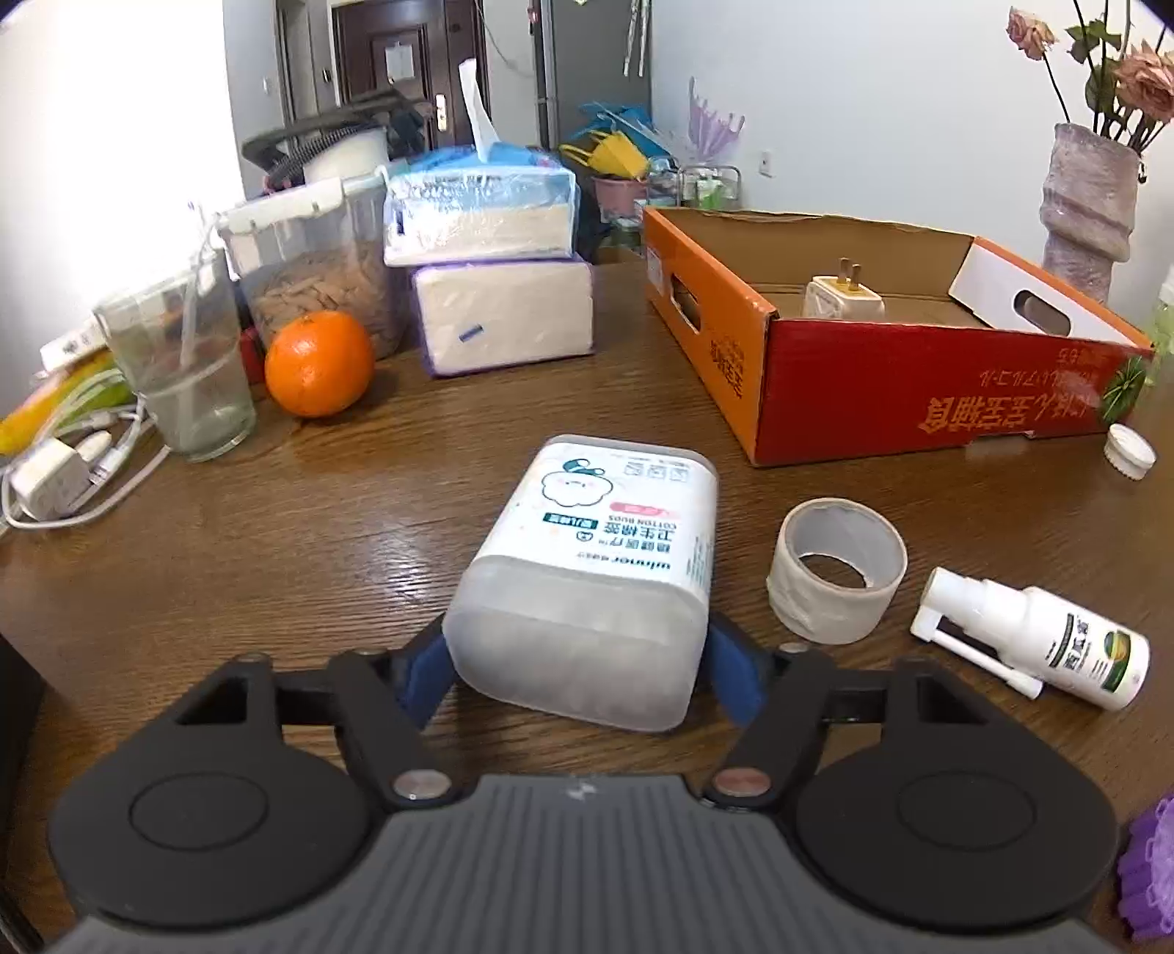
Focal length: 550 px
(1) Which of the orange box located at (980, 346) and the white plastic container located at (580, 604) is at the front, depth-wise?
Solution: The white plastic container.
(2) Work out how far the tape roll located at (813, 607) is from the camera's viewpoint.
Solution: That's 15.2 cm.
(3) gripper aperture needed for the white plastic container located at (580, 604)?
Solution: It measures about 5.6 cm.
